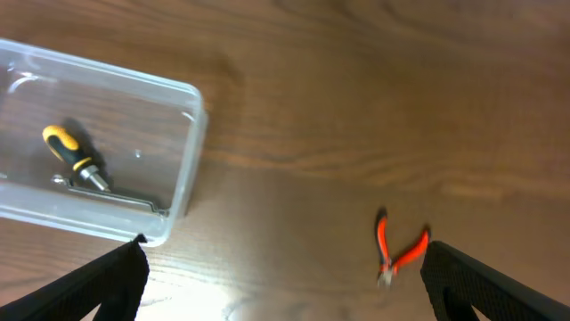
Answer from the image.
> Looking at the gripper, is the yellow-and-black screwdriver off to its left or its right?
Relative to the end effector, the yellow-and-black screwdriver falls on the left.
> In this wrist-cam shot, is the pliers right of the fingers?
Yes.
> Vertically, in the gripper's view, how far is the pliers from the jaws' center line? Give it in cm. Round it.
In the gripper's frame, the pliers sits relative to its pointing line, up or down, at 25 cm down.
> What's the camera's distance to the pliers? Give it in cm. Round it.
From where the picture was taken, the pliers is about 42 cm away.
